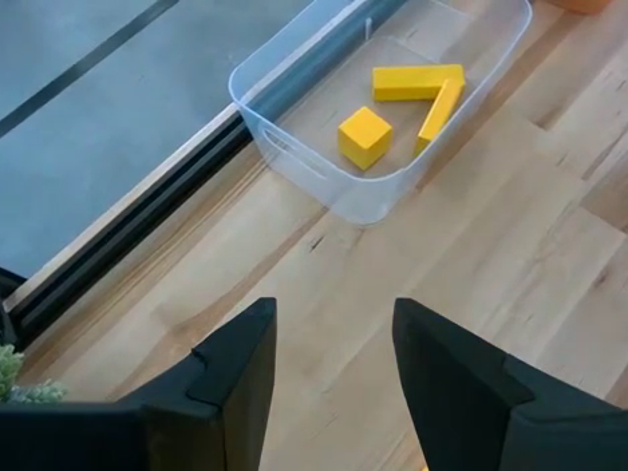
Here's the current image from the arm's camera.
Not the length, the width: how wide is the block near 363,131? 4.0 cm
Depth reading at the block near 363,131? 32.8 cm
